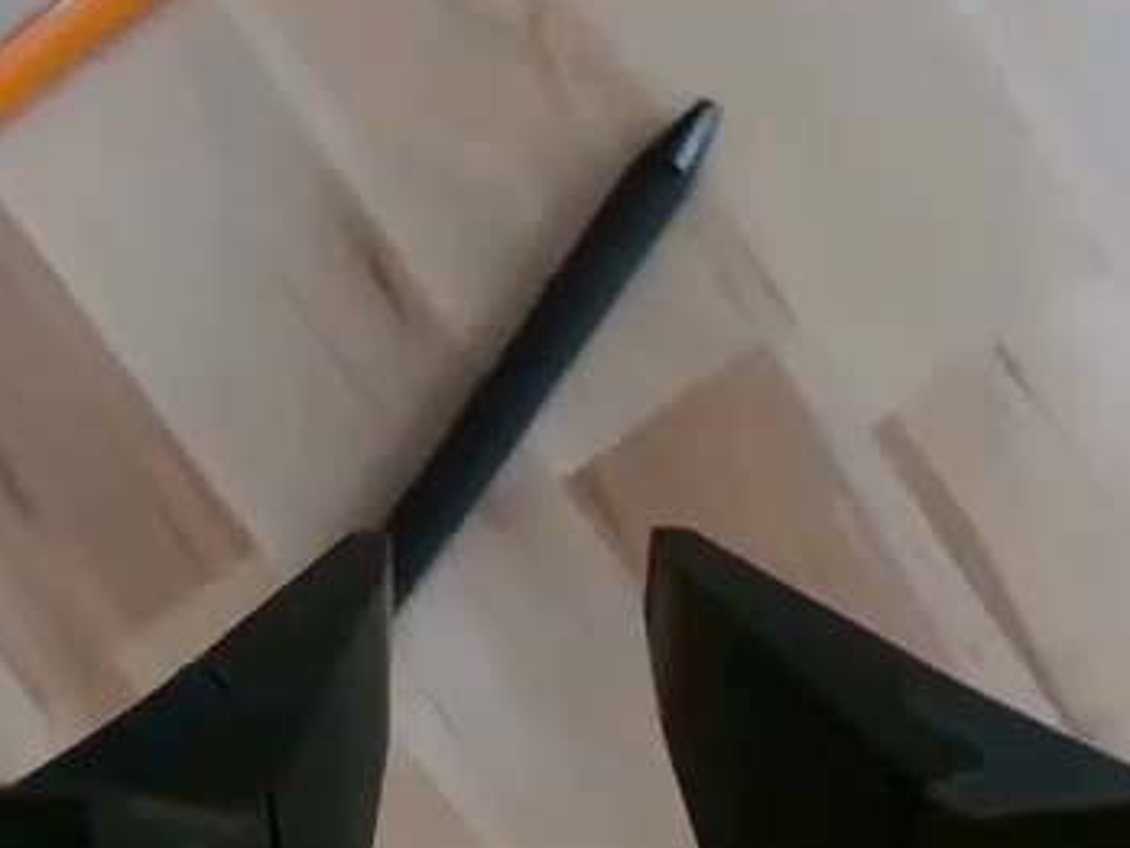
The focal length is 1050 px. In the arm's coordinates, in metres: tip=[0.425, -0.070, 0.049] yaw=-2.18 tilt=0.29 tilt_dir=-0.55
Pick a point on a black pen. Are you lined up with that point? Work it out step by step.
Black pen: pixel (654, 190)
Going straight down, the gripper lands at: (503, 487)
Offset right in the image: about 0.022 m
Offset up in the image: about 0.046 m
Image right, in the arm's axes = (cos(yaw), sin(yaw)) = (cos(-2.18), sin(-2.18)) = (-0.572, -0.820)
Image up, in the arm's axes = (-sin(yaw), cos(yaw)) = (0.820, -0.572)
Move = offset right * image right + offset up * image up = 0.022 * (-0.572, -0.820) + 0.046 * (0.820, -0.572) = (0.025, -0.044) m
Goal = tip + move = (0.425, -0.070) + (0.025, -0.044) = (0.450, -0.114) m
Distance to move = sqrt(0.025^2 + (-0.044)^2) = 0.051 m
Lined up (within 0.02 m)? 0.051 >= 0.02, so no
